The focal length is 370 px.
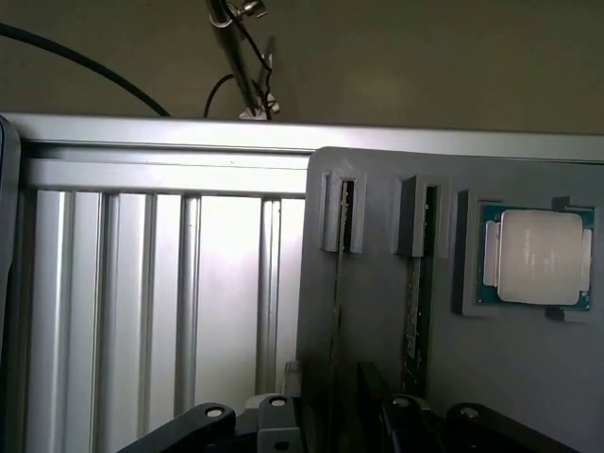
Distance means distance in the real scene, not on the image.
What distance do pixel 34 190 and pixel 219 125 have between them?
0.315 ft

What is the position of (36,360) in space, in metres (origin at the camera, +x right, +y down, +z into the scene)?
(-0.129, 0.063, 0.179)

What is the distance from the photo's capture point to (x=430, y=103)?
103.2 centimetres

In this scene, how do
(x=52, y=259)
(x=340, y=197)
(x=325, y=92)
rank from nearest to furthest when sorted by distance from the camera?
1. (x=340, y=197)
2. (x=52, y=259)
3. (x=325, y=92)

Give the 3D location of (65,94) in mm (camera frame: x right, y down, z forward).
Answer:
(-652, -376, 1016)

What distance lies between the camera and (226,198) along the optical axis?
0.18 meters

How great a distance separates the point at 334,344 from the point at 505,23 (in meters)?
1.23

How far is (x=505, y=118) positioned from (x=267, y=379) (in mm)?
1105

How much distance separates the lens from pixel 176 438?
0.08 metres

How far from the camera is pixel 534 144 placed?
18.6 cm

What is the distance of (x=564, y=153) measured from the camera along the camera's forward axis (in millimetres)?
186

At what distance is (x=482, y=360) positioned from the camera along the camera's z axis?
17.7cm

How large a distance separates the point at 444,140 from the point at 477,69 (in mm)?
1041

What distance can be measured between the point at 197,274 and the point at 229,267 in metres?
0.02

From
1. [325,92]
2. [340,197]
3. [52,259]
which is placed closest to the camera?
[340,197]

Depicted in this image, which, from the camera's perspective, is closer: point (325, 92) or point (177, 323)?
point (177, 323)

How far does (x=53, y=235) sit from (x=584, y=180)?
0.26m

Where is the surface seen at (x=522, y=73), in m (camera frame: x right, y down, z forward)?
(0.627, -0.447, 1.042)

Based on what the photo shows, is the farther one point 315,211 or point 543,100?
point 543,100

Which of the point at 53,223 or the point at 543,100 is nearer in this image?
the point at 53,223

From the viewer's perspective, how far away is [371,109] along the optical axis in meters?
1.03

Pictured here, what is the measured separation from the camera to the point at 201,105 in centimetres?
101.8

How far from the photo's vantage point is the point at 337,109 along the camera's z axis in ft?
3.36
